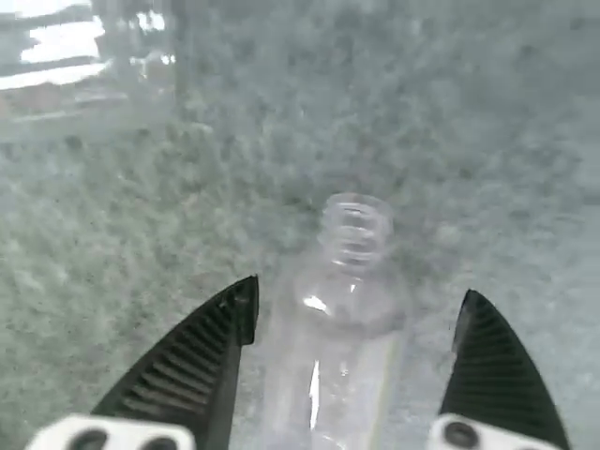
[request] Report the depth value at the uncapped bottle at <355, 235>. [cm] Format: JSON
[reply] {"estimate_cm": 14.4}
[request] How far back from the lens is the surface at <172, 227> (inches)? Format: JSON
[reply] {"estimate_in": 5.5}
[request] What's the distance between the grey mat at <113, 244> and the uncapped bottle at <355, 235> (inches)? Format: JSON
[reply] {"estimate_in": 3.2}
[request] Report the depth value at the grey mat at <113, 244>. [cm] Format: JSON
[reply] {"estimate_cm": 14.1}
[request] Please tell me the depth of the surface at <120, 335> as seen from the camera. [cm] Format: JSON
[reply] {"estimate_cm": 15.4}
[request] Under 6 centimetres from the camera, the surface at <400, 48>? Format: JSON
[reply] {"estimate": false}
